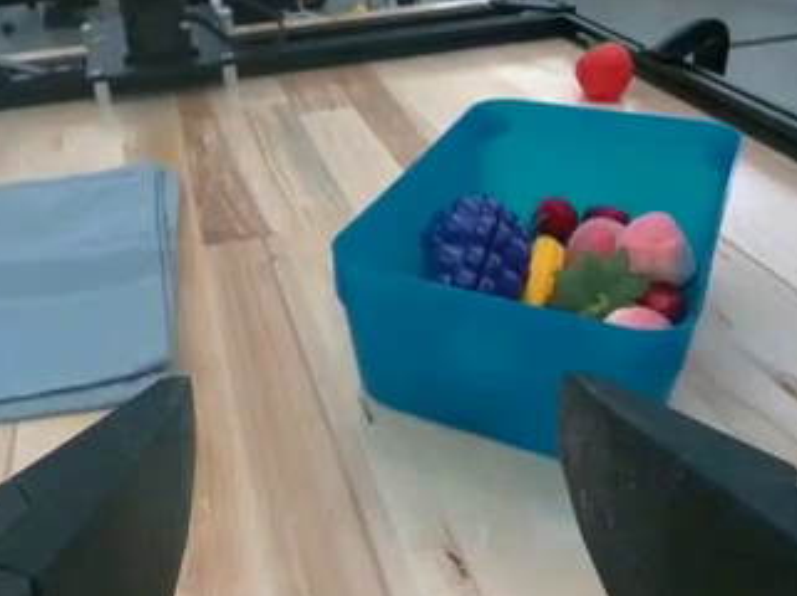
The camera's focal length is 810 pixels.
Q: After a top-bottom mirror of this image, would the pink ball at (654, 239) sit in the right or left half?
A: right
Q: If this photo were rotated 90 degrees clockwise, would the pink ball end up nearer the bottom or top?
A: bottom
